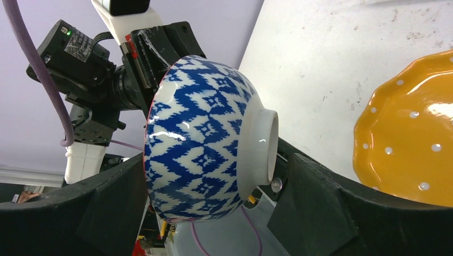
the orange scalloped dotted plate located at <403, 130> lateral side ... Right.
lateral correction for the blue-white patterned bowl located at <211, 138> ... Left by 3mm.
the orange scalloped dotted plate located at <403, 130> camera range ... 262mm.
